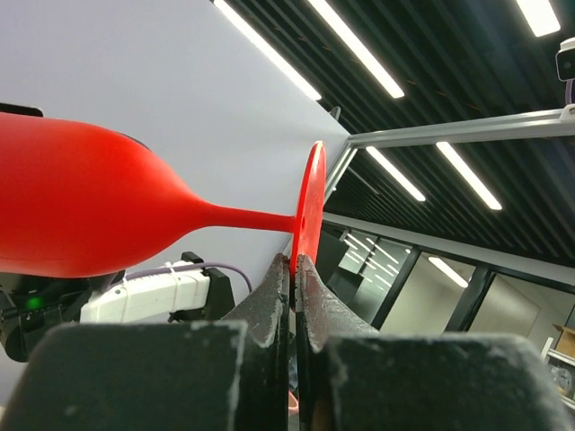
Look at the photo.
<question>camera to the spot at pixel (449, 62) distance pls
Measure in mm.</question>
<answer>roughly 2136 mm</answer>
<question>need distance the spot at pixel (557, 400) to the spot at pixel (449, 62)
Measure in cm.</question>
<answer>roughly 250.0 cm</answer>
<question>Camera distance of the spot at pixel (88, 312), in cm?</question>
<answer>roughly 38.2 cm</answer>
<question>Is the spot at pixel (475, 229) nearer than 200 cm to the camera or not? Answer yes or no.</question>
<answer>no</answer>
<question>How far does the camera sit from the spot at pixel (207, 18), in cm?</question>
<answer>roughly 78.6 cm</answer>
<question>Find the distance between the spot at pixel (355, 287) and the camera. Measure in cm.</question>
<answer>roughly 531.5 cm</answer>
